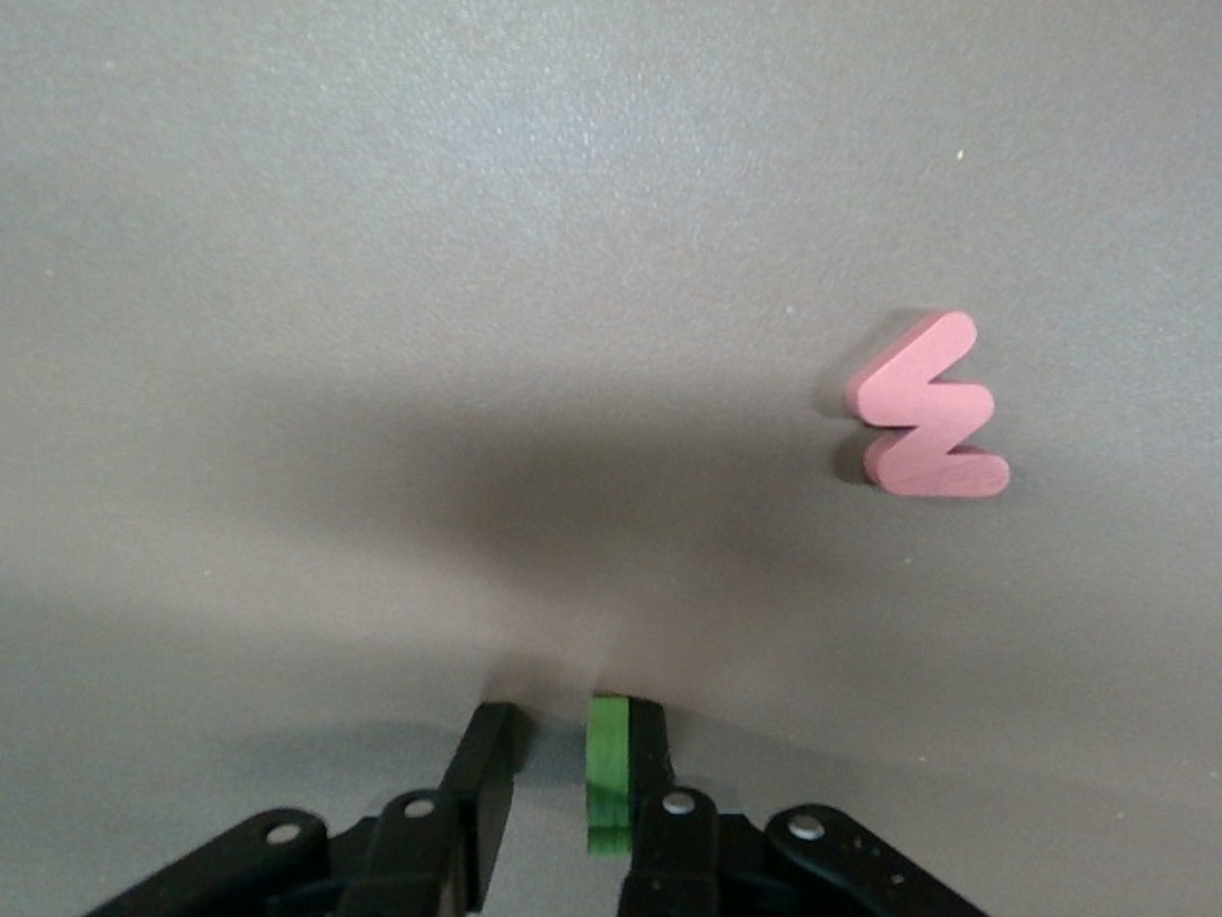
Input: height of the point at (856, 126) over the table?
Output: 0.0 centimeters
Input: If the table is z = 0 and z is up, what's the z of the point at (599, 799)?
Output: 1.9 centimeters
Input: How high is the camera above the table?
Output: 13.9 centimeters
